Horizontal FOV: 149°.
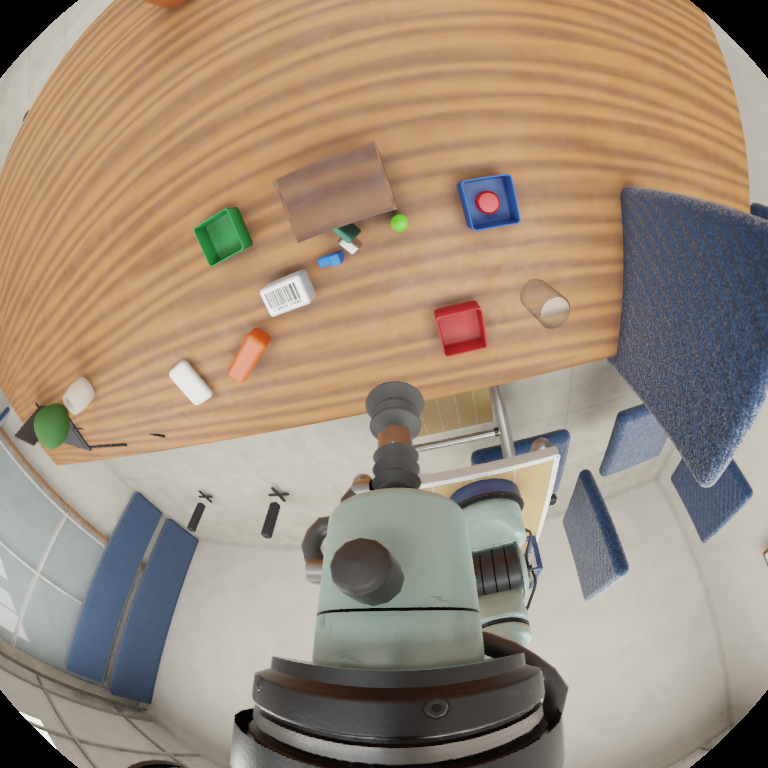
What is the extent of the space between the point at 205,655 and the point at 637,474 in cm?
532.8

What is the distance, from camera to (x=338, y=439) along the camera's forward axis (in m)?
1.921

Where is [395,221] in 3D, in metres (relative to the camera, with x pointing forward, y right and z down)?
(0.420, 0.018, -0.257)

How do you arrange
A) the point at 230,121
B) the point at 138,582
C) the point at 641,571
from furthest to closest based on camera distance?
1. the point at 138,582
2. the point at 641,571
3. the point at 230,121

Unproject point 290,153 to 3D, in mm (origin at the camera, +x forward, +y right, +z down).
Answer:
(393, -165, -407)

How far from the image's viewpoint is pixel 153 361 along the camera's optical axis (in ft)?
2.197

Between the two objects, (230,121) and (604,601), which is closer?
(230,121)

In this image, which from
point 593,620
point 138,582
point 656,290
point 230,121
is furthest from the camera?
point 138,582

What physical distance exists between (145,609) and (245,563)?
170.7 cm

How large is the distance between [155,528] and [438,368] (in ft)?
14.801

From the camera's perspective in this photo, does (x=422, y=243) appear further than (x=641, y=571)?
No

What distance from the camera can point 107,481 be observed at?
2529mm

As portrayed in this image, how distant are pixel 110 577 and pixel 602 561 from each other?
15.152ft

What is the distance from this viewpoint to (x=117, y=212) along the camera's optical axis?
41.5cm

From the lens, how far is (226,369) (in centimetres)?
67.6

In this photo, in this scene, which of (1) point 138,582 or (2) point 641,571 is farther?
(1) point 138,582

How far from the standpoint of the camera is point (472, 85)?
30.2 cm

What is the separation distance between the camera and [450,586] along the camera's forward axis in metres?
0.050

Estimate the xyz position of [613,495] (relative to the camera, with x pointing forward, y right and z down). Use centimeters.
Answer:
(237.6, 249.3, 121.1)

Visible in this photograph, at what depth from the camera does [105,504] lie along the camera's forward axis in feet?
7.826

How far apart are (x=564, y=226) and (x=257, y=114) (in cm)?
61.2

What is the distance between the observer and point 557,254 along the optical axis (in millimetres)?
476

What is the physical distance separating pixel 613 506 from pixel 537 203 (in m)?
3.279
